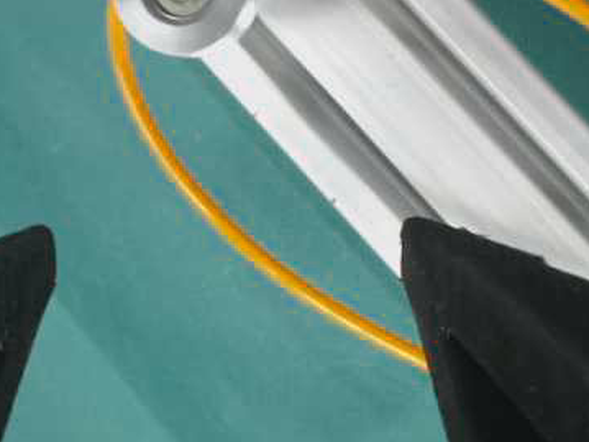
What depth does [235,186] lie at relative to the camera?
313mm

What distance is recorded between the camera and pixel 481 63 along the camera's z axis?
266mm

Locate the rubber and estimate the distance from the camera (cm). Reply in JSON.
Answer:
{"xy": [245, 240], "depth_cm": 24.7}

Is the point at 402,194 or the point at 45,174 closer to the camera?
the point at 402,194

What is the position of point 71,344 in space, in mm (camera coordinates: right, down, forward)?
(-70, 39, 331)

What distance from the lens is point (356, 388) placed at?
1.033 ft

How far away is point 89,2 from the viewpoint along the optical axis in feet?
1.007

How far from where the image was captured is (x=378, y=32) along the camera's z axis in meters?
0.267

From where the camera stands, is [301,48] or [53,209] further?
[53,209]

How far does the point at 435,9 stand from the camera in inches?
10.33

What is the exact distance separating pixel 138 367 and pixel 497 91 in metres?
0.139

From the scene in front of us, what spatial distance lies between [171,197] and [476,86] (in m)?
0.100

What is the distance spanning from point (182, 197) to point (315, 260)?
0.044 meters

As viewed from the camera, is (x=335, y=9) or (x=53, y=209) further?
(x=53, y=209)

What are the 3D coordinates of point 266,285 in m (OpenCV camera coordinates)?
(-0.008, 0.019, 0.317)

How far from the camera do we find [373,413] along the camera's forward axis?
0.314 meters

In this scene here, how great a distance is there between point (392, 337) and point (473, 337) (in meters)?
0.116

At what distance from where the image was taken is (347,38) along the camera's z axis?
0.879 ft
